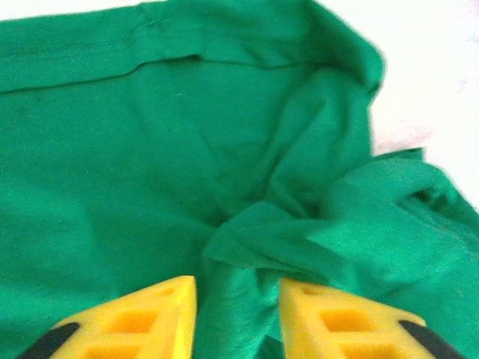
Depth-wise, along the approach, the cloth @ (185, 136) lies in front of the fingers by 9.9 cm.
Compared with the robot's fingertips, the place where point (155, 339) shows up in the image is lower.
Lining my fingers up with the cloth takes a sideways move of 3.0 cm to the left.
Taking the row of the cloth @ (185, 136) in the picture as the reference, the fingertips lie below it.
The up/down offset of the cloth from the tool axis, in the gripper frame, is 2.0 cm up.
